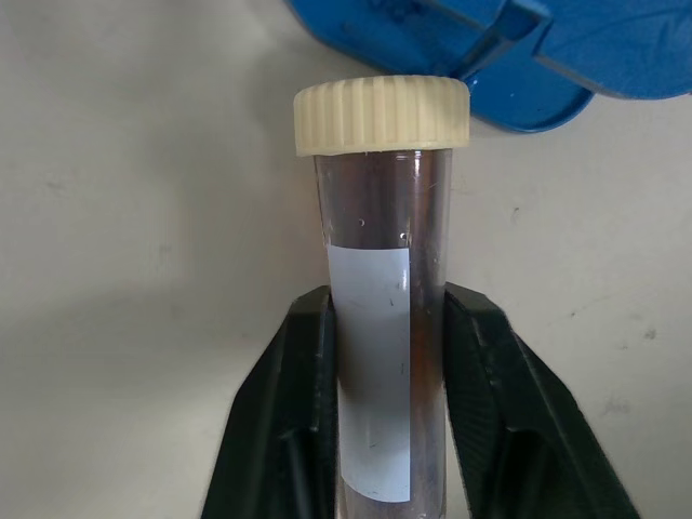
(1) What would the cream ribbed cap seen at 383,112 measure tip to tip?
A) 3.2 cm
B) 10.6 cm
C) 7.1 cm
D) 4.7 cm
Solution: A
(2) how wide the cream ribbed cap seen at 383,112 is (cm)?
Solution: 1.2 cm
